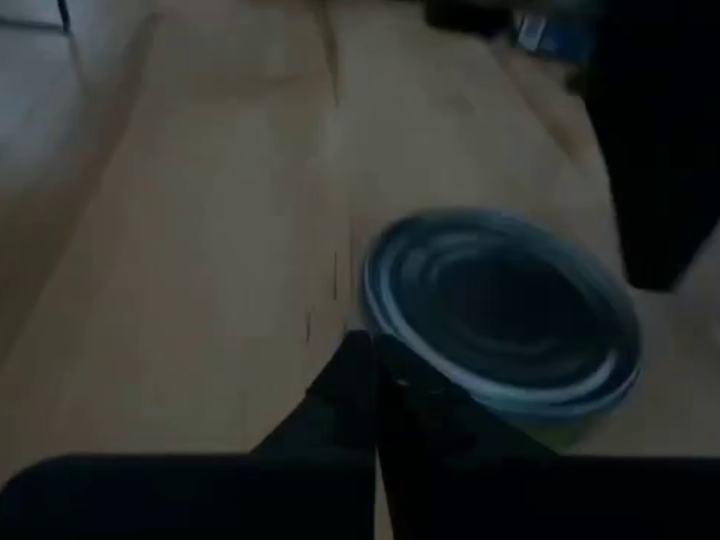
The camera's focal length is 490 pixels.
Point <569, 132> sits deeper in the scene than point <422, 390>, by 23 centimetres.
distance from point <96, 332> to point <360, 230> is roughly 11 centimetres
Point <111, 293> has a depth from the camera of 16 centimetres.
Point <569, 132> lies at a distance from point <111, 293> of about 28 centimetres.
